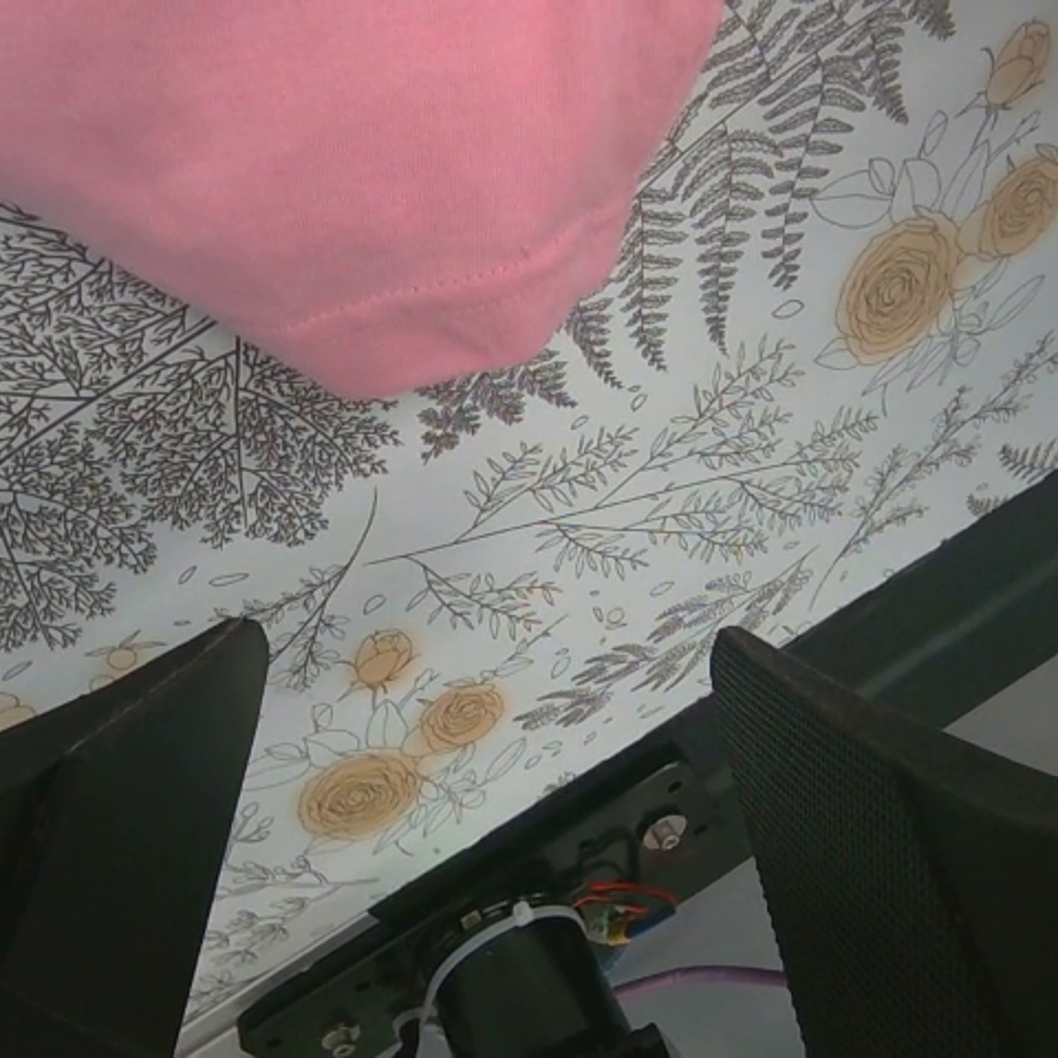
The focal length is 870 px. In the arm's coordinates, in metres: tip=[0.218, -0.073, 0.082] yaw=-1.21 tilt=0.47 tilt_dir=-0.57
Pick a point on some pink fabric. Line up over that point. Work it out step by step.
Pink fabric: at (382, 186)
Where the gripper would land: (372, 453)
Error right in the image: about -0.004 m
Error up in the image: about 0.068 m
Image right, in the arm's axes = (cos(yaw), sin(yaw)) = (cos(-1.21), sin(-1.21)) = (0.353, -0.936)
Image up, in the arm's axes = (-sin(yaw), cos(yaw)) = (0.936, 0.353)
Move = error right * image right + error up * image up = -0.004 * (0.353, -0.936) + 0.068 * (0.936, 0.353) = (0.062, 0.028) m
Target = tip + move = (0.218, -0.073) + (0.062, 0.028) = (0.280, -0.045) m
Distance to move = sqrt(0.062^2 + 0.028^2) = 0.068 m
Lined up before moving (within 0.02 m)? 0.068 >= 0.02, so no
